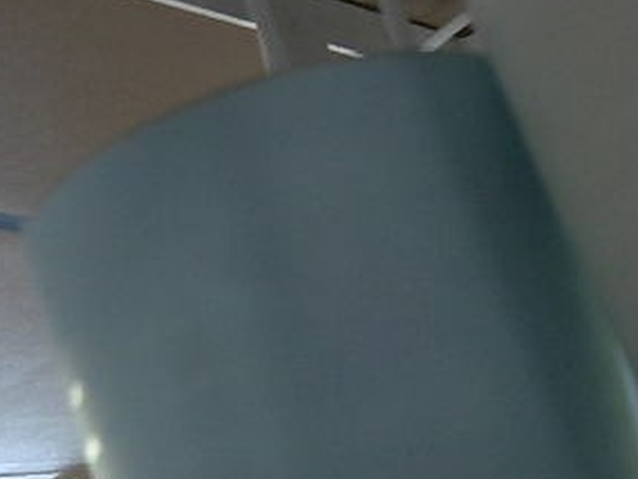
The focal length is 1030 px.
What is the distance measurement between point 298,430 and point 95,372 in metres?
0.030

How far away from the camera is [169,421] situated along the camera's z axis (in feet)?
0.392

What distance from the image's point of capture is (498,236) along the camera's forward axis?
11.7 centimetres

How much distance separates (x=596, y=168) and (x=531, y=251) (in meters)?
0.022

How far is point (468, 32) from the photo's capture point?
27.2 cm

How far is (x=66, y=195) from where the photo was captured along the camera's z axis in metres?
0.129

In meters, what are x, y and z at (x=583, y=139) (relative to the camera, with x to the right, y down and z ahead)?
(0.025, -0.009, 0.098)

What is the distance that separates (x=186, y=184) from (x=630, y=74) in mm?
51

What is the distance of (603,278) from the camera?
104mm

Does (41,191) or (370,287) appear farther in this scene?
(41,191)

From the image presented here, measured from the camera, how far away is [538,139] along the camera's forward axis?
0.350ft

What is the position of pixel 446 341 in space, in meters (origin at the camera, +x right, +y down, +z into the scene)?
(0.014, 0.011, 0.113)

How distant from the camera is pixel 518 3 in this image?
4.00 inches

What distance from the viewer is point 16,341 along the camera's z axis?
440 mm

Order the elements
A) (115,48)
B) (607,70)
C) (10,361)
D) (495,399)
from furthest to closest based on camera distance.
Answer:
(10,361)
(115,48)
(495,399)
(607,70)

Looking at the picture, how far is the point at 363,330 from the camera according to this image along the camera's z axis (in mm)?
112

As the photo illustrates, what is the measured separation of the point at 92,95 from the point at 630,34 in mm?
197

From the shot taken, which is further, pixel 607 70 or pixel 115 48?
pixel 115 48

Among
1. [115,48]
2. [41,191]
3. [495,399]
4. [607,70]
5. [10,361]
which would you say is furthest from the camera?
[10,361]

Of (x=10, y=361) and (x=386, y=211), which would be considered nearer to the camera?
(x=386, y=211)

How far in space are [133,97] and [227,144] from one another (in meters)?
0.162

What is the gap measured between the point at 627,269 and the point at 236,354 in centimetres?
4.3

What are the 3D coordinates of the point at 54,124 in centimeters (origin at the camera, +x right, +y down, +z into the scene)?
(-6.9, -3.0, 27.7)
